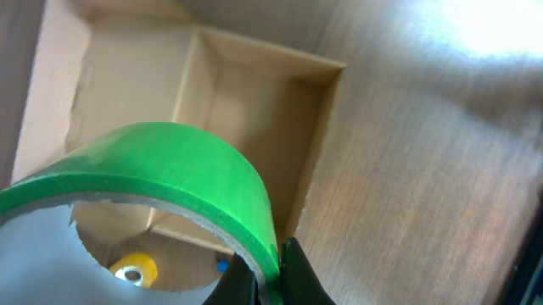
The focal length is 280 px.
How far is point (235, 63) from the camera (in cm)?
33.5
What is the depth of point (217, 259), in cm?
35.8
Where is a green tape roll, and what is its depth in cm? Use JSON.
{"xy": [165, 163], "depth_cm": 7.4}
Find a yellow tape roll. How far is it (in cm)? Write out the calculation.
Pixel: (134, 269)
Opposite edges: (119, 261), (157, 275)
Span in pixels = √((157 − 119)² + (275 − 261)²) = 40 px
Real span ≈ 5.1 cm
Distance = focal length × real span ÷ span in pixels = 280 × 5.1 ÷ 40 = 35.7 cm
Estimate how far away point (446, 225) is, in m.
0.346
